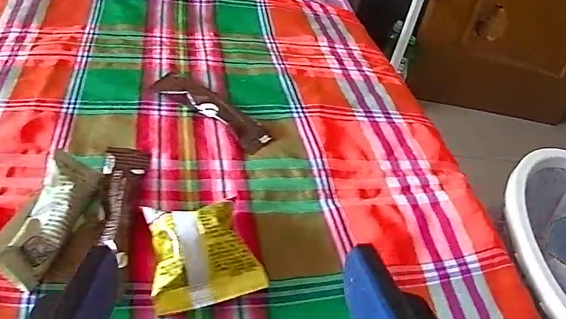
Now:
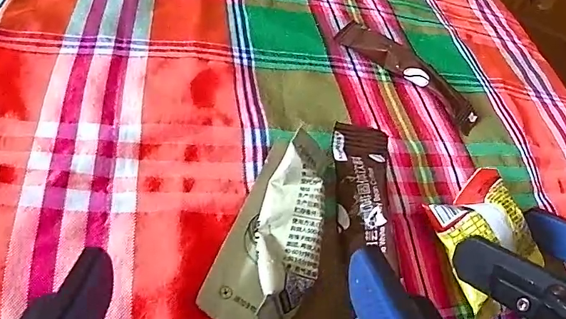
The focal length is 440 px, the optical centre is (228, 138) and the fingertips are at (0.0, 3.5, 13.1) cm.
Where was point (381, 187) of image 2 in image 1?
[128, 191]
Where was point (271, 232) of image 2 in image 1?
[37, 217]
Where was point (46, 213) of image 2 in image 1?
out of view
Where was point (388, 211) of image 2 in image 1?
[129, 209]
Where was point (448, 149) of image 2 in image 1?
[223, 165]
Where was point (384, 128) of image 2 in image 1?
[164, 151]
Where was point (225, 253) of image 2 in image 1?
[8, 229]
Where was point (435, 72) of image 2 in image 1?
[232, 105]
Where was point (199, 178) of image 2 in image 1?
[10, 186]
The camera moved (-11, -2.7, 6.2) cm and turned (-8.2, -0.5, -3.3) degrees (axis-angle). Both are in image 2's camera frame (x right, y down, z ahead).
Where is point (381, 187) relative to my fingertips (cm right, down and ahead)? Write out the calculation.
Match in image 1: (128, 191)
Lens distortion: small
Corrected for the turn = (128, 191) rotated by (8.2, 0.5, 3.3) degrees = (132, 122)
Shift in x = 132 - 381 = -249 px
Pixels from centre = 132 - 228 = -96 px
Depth = (focal length · move right - pixels from centre · move ahead) / shift = (440 · (-11) - (-96) · 6.2) / (-249) = (-4840 - (-595.2)) / (-249) = -4244.8 / (-249) = 17.0 cm
Right of the camera ≈ 6.2 cm
Down from the camera ≈ 2.0 cm
Offset = (right, down, depth) - fingertips = (6.2, 2.0, 17.0) - (0.0, 3.5, 13.1) = (6.2, -1.5, 3.9) cm
Is that point where the fingertips would close? no
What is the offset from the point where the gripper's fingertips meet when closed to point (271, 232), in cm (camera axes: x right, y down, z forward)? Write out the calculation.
Match in image 1: (37, 217)
Lens distortion: too large to triangulate
Depth ≈ 14.5 cm
Right of the camera = (x - centre x) · depth / focal length = (271 - 228) · 14.5 / 440 = 1.4 cm
Down from the camera = (y - centre y) · depth / focal length = (232 - 138) · 14.5 / 440 = 3.1 cm
Offset = (right, down, depth) - fingertips = (1.4, 3.1, 14.5) - (0.0, 3.5, 13.1) = (1.4, -0.4, 1.4) cm
Is that point where the fingertips would close? maybe
